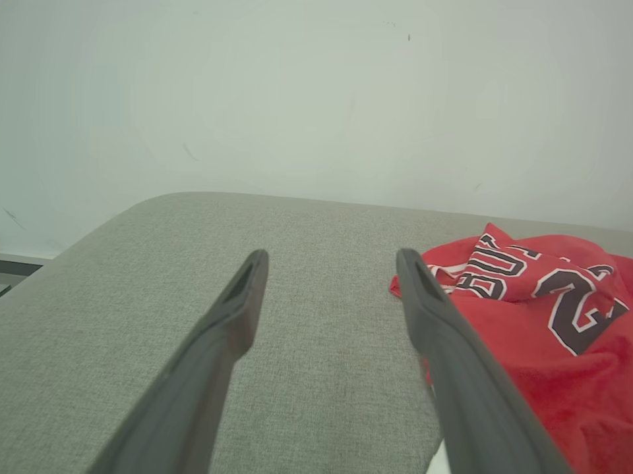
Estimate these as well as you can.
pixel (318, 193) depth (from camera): 664 mm
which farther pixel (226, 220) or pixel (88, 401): pixel (226, 220)
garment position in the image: (598, 342)
